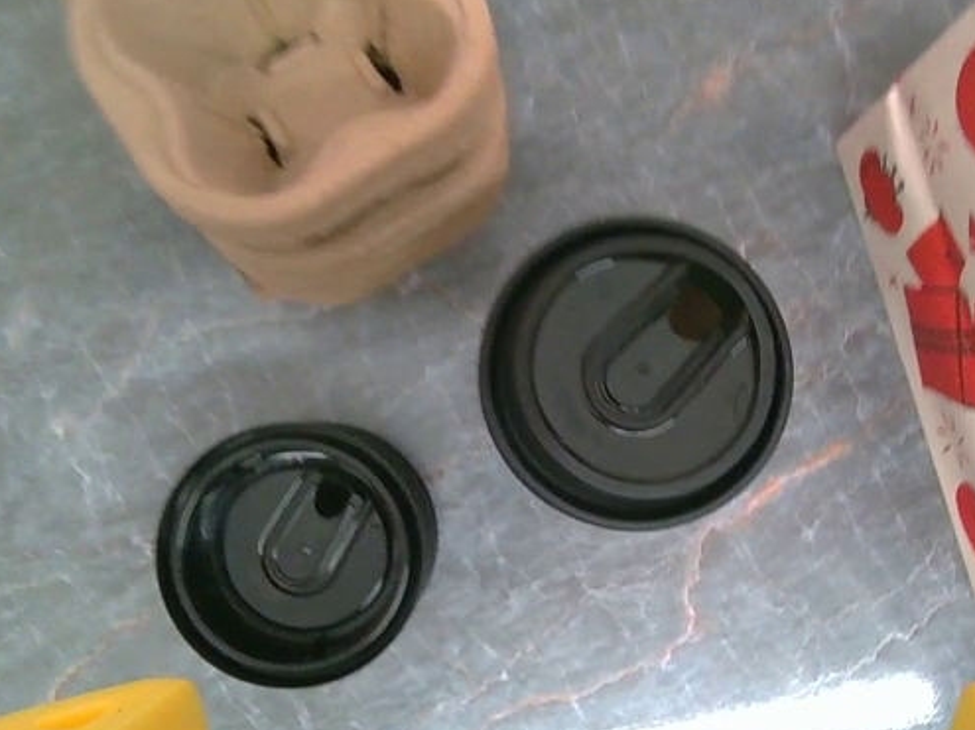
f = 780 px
If the robot picked up the black lid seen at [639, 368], it would carry it to the brown cup carrier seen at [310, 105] by moving it to the left in the frame.
Considering only the image's vertical axis, the way the black lid lies from the brown cup carrier is down.
